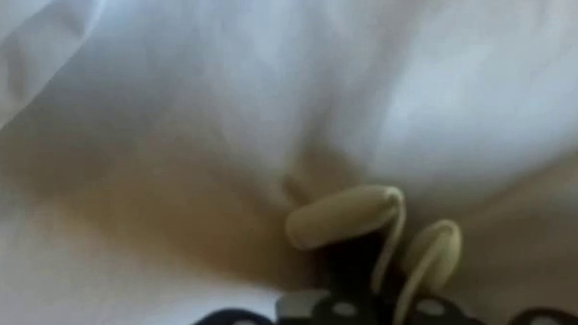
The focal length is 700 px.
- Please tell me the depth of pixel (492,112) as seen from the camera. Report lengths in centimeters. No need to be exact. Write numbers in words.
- Fourteen centimetres
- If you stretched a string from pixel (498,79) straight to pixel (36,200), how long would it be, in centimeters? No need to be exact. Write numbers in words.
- Twelve centimetres
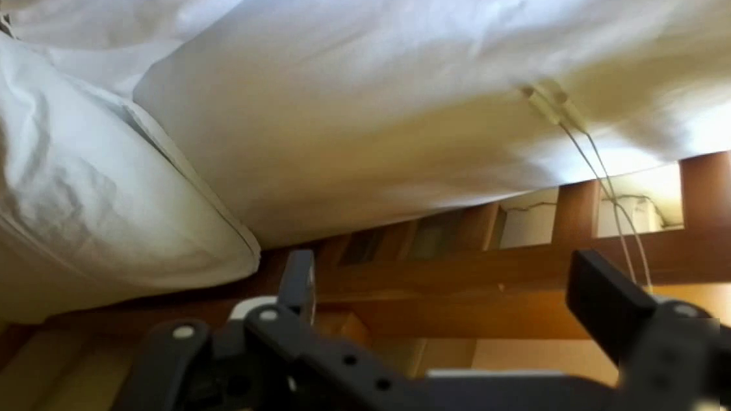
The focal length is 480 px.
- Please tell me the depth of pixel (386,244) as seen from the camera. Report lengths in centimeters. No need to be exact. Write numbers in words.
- Fifty-five centimetres
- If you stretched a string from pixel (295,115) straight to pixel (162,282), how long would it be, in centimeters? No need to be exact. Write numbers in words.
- Thirty-one centimetres
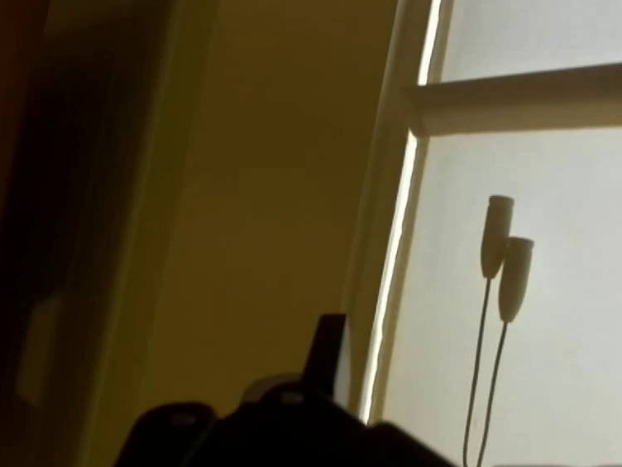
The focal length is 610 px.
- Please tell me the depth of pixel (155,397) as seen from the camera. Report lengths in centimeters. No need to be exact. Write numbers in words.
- Thirty-nine centimetres
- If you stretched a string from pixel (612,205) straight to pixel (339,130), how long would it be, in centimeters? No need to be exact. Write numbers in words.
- Fourteen centimetres
